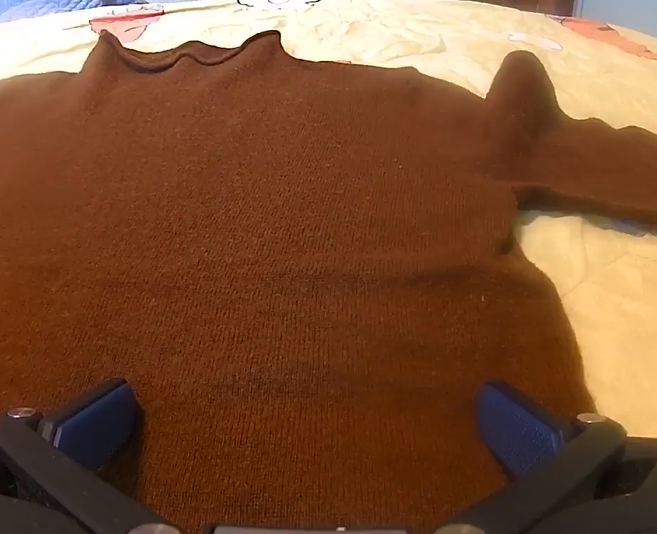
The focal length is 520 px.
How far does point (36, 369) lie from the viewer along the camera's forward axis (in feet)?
0.498

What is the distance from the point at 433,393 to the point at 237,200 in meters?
0.126

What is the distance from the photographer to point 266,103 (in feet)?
1.034

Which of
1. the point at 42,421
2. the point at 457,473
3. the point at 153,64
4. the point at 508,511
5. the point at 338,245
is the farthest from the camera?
the point at 153,64

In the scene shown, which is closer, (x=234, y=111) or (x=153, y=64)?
(x=234, y=111)

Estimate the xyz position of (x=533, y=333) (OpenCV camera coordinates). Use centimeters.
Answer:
(7.0, 2.3, 16.7)

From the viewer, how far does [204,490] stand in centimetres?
12.4

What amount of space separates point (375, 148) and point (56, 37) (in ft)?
1.419

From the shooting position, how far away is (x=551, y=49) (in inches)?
18.55

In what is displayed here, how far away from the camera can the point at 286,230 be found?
21.1cm

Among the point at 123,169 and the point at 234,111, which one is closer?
the point at 123,169

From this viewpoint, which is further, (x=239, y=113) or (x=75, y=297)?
(x=239, y=113)

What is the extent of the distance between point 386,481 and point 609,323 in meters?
0.107

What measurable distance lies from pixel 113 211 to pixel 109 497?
18.0cm

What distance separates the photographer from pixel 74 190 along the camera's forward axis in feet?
0.773

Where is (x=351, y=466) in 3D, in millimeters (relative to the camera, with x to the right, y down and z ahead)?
(7, 53, 132)

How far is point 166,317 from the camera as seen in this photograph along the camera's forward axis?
17.3 centimetres

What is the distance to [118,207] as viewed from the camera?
22.4cm

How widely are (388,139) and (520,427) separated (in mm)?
203

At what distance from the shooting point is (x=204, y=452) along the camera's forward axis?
133 millimetres

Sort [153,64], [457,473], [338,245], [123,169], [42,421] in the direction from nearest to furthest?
[42,421]
[457,473]
[338,245]
[123,169]
[153,64]

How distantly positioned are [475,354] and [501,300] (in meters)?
0.027

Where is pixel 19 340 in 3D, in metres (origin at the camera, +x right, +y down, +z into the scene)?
(-0.109, 0.026, 0.160)
